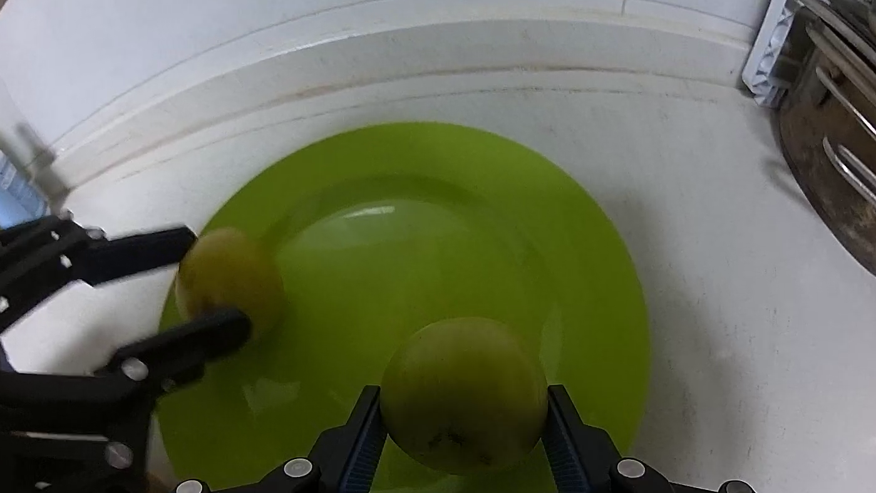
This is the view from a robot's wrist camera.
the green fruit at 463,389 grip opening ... 1.7 inches
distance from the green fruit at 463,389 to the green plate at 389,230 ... 4.3 inches
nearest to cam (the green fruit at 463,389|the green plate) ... The green fruit
